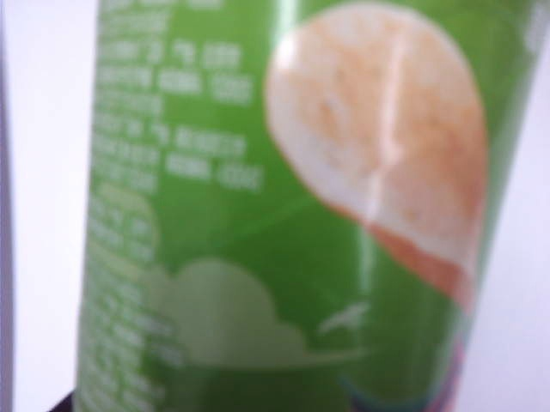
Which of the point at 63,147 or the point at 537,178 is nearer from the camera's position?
the point at 537,178

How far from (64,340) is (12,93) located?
6.12 inches

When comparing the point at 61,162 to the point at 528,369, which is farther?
the point at 61,162

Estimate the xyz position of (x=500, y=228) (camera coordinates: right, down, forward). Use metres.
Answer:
(0.083, 0.008, 0.149)

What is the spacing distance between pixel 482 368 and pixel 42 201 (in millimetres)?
248

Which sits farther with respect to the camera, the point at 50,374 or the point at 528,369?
the point at 50,374

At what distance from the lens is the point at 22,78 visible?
23.8cm

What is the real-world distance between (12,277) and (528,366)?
0.928 feet

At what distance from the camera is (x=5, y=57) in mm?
243

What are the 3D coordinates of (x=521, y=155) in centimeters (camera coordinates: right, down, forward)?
(8.9, -1.9, 14.5)

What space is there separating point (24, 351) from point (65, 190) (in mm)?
108

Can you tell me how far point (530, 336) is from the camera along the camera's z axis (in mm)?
147

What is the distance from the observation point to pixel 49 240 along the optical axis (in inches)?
9.32

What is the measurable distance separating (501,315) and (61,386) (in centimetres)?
24.4

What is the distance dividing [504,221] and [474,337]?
4.7 cm

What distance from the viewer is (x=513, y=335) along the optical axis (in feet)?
0.490

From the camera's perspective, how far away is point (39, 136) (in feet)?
0.773

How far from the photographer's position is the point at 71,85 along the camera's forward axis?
22.5 centimetres

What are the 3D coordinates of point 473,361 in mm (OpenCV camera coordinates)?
(75, 61, 155)

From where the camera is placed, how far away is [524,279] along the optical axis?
14.7 cm

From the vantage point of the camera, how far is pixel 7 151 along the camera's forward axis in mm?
245
